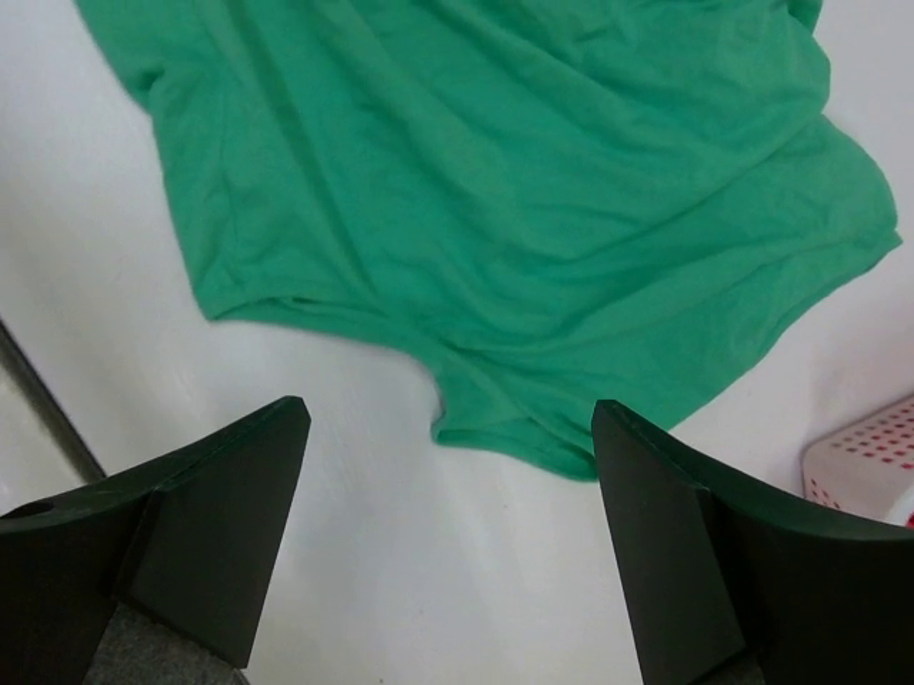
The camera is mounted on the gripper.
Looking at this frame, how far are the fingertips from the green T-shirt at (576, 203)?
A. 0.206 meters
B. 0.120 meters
A
